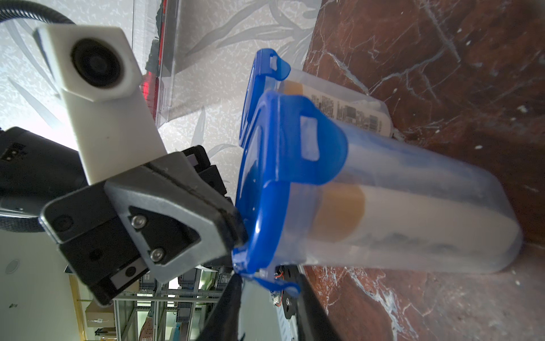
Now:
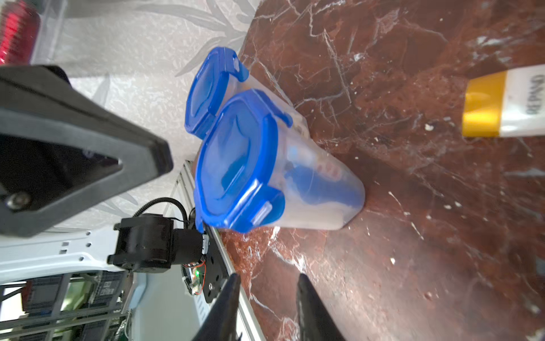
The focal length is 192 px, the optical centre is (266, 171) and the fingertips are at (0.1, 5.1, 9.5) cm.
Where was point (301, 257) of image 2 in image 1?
[389, 293]
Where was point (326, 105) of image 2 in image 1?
[416, 76]
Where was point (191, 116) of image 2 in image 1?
[242, 129]
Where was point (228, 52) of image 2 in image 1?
[264, 53]
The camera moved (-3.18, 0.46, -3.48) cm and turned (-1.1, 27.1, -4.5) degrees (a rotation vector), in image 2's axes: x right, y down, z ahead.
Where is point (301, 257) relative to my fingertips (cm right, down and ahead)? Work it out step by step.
Same point in image 1: (389, 293)
Lens distortion: small
Without the rotation = (389, 293) rotated by (1.1, -27.1, 4.5) degrees = (276, 275)
Parallax in x = 276 - 301 = -25 px
Pixels from centre = 276 - 266 = 10 px
Depth = (focal length * move right - pixels from centre * move ahead) / parallax = (192 * (-3.18) - 10 * (-3.48)) / (-25) = (-610.56 - (-34.8)) / (-25) = -575.76 / (-25) = 23.0 cm
Right of the camera ~ 4.2 cm
Down from the camera ~ 9.6 cm
Offset = (right, down, depth) - fingertips = (4.2, 9.6, 23.0) - (0.1, 5.1, 9.5) = (4.1, 4.5, 13.5) cm
Between the fingers? no
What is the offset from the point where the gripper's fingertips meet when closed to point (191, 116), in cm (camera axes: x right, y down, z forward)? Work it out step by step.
Same point in image 1: (242, 129)
Lens distortion: small
Without the rotation = (242, 129) rotated by (1.1, -27.1, 4.5) degrees = (140, 110)
Parallax in x = 140 - 191 = -51 px
Pixels from centre = 140 - 266 = -126 px
Depth = (focal length * move right - pixels from centre * move ahead) / parallax = (192 * (-3.18) - (-126) * (-3.48)) / (-51) = (-610.56 - 438.48) / (-51) = -1049.04 / (-51) = 20.6 cm
Right of the camera ~ -8.1 cm
Down from the camera ~ -5.5 cm
Offset = (right, down, depth) - fingertips = (-8.1, -5.5, 20.6) - (0.1, 5.1, 9.5) = (-8.2, -10.6, 11.1) cm
Between the fingers? no
